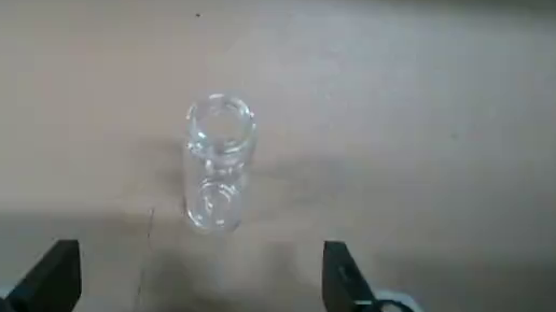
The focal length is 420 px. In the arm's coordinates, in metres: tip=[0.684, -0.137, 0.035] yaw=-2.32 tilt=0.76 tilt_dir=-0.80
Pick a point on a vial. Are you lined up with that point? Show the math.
Vial: at (218, 162)
Where the gripper would land if it went straight down: (205, 272)
Offset right in the picture ≈ 0.004 m
Offset up in the picture ≈ 0.037 m
Picture right, in the arm's axes = (cos(yaw), sin(yaw)) = (cos(-2.32), sin(-2.32)) = (-0.681, -0.732)
Picture up, in the arm's axes = (-sin(yaw), cos(yaw)) = (0.732, -0.681)
Move = offset right * picture right + offset up * picture up = 0.004 * (-0.681, -0.732) + 0.037 * (0.732, -0.681) = (0.024, -0.028) m
New position = tip + move = (0.684, -0.137) + (0.024, -0.028) = (0.708, -0.165) m
Distance to move = sqrt(0.024^2 + (-0.028)^2) = 0.037 m
Lined up (within 0.02 m)? 0.037 >= 0.02, so no
